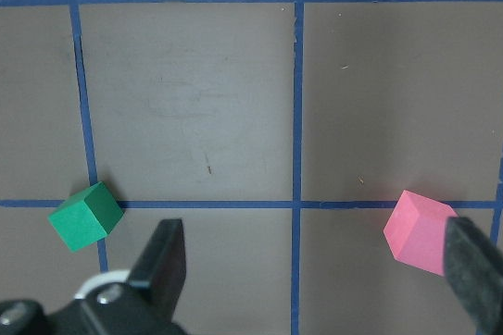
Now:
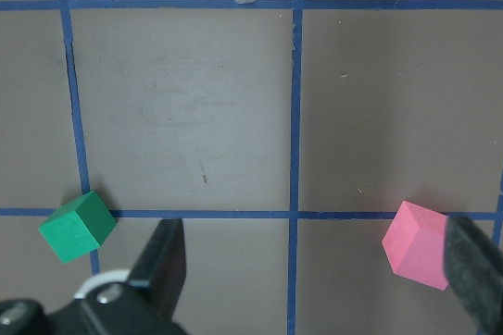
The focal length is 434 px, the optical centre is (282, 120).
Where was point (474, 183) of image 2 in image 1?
[473, 172]
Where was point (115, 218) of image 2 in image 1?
[122, 209]
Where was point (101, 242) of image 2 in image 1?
[109, 231]
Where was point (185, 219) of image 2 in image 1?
[190, 212]
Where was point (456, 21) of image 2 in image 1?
[453, 13]
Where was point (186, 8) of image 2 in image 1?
[191, 3]
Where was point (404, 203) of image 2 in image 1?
[404, 192]
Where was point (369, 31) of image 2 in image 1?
[368, 24]
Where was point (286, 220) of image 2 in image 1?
[289, 210]
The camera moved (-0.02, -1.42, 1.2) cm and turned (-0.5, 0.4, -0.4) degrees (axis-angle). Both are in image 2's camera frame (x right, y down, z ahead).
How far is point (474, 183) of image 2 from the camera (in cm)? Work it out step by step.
In image 1: (473, 172)
Lens distortion: small
Without the rotation = (473, 172) rotated by (0.5, -0.4, 0.4) degrees = (469, 169)
Disparity in y = 169 - 183 = -14 px
Pixels from centre = 169 - 120 = 49 px
Depth = (focal length * move down - pixels from centre * move ahead) / disparity = (434 * (-1.42) - 49 * 1.2) / (-14) = (-616.28 - 58.8) / (-14) = -675.08 / (-14) = 48.2 cm
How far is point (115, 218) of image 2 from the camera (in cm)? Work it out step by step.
In image 1: (122, 209)
Lens distortion: small
Without the rotation = (122, 209) rotated by (0.5, -0.4, 0.4) degrees = (118, 204)
Disparity in y = 204 - 218 = -14 px
Pixels from centre = 204 - 120 = 84 px
Depth = (focal length * move down - pixels from centre * move ahead) / disparity = (434 * (-1.42) - 84 * 1.2) / (-14) = (-616.28 - 100.8) / (-14) = -717.08 / (-14) = 51.2 cm
